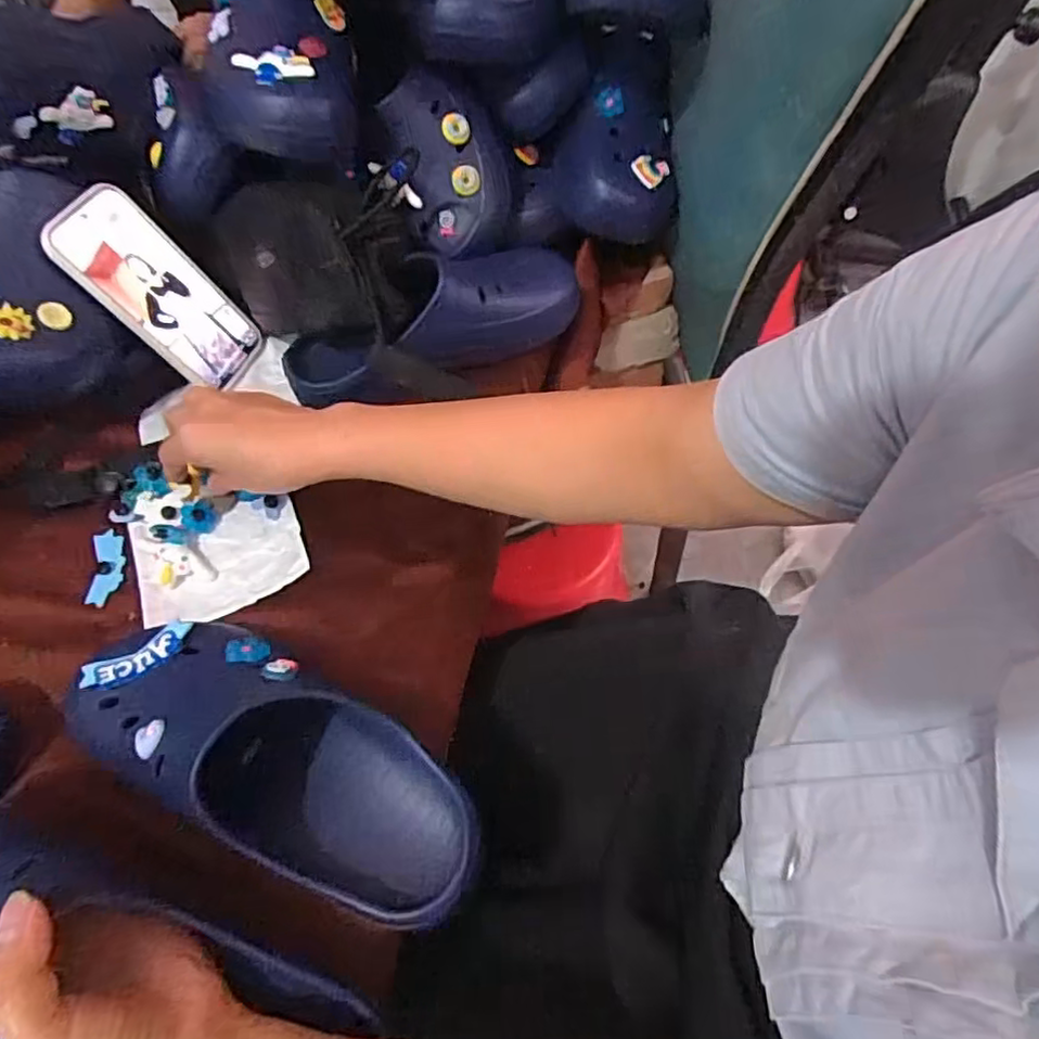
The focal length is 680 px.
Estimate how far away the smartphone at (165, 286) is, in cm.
55.6
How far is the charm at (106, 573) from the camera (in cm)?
49.7
